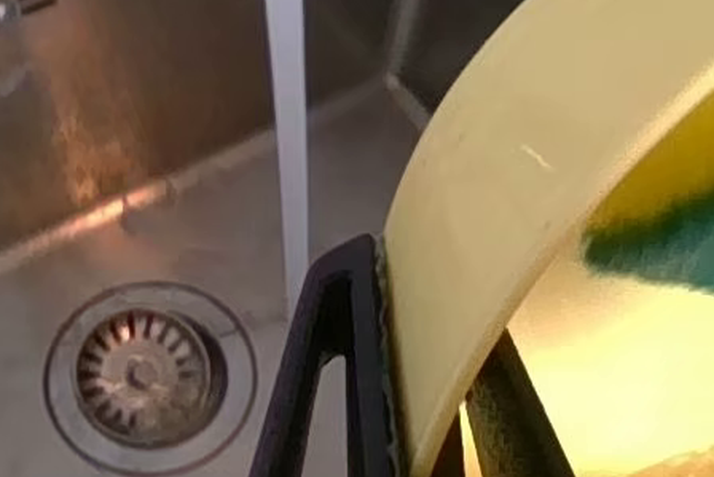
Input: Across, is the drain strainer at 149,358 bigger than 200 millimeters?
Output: no
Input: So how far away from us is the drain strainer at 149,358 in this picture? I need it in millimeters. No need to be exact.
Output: 609
